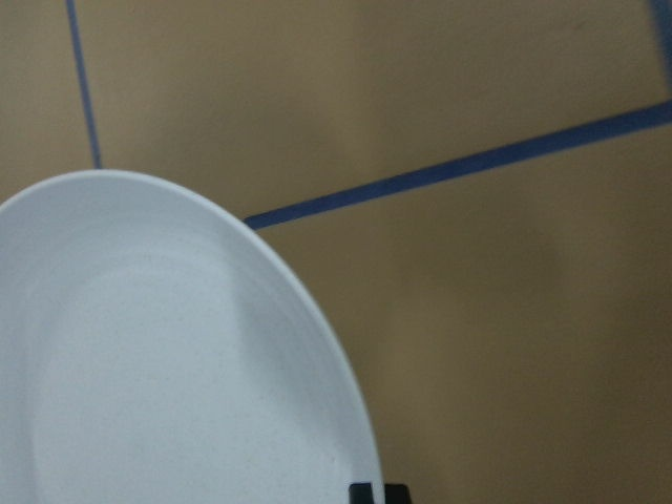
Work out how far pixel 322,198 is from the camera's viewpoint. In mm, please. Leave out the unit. 300
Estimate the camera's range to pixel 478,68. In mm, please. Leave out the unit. 255
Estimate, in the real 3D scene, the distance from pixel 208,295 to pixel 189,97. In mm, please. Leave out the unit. 215
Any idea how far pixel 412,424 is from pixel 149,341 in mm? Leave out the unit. 161
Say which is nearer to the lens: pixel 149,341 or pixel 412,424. pixel 149,341
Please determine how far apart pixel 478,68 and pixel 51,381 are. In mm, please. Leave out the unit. 253
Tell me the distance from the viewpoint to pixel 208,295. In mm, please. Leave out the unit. 184
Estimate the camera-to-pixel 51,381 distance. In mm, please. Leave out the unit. 208
